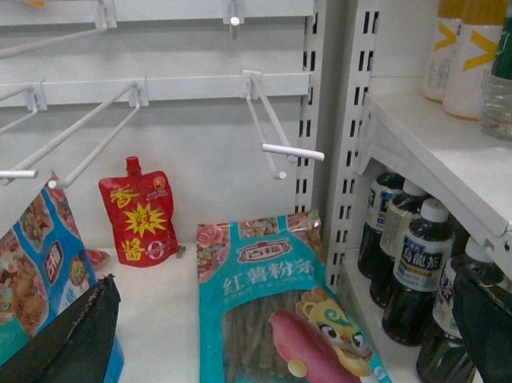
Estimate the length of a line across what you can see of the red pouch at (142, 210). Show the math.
True size ≈ 9.4 cm
Endpoints: (110, 219), (172, 202)
Apparent size = √((172 - 110)² + (219 - 202)²) = 64 px
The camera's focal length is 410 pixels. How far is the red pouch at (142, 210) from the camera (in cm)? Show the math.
Depth = focal length · true size / apparent size = 410 · 9.4 / 64 = 60.2 cm
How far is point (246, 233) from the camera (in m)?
0.659
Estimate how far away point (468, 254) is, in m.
0.416
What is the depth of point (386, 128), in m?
0.510
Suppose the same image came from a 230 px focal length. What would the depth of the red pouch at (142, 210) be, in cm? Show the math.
Depth = focal length · true size / apparent size = 230 · 9.4 / 64 = 33.8 cm
